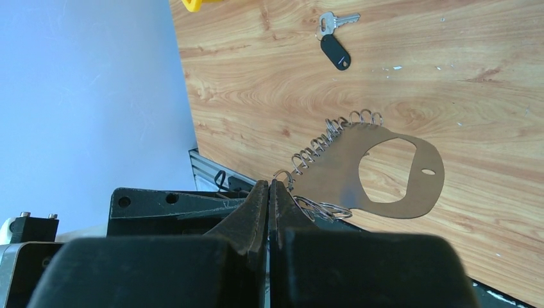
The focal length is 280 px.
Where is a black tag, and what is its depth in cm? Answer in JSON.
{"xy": [333, 49], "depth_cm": 32.0}
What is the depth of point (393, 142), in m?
0.302
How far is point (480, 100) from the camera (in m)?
0.231
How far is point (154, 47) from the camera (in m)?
0.648
